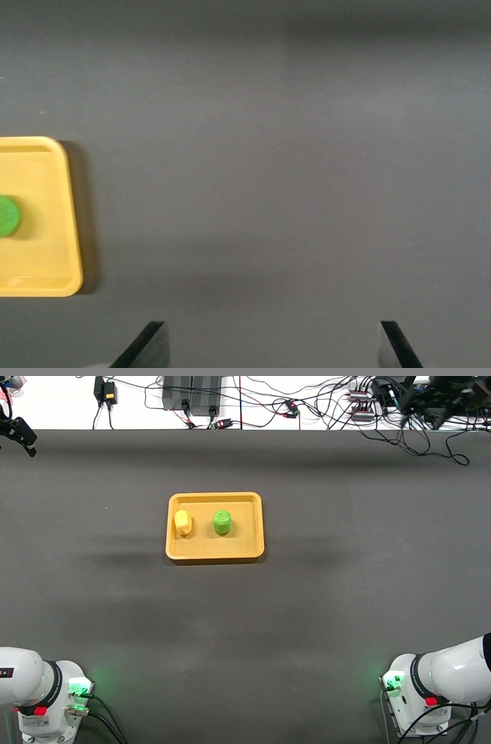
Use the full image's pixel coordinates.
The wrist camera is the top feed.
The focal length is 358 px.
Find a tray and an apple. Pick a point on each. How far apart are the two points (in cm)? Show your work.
Tray: pixel (70, 261), depth ≈ 58.0 cm
Apple: pixel (4, 216), depth ≈ 57.6 cm
Gap across the image ≈ 13.0 cm
Depth gap = 58.0 - 57.6 = 0.4 cm
Distance = sqrt(gap across the image^2 + depth gap^2) = sqrt(13.0^2 + 0.4^2) = 13.0 cm
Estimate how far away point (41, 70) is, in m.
0.555
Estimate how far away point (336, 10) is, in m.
0.516
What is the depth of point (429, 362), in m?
0.607
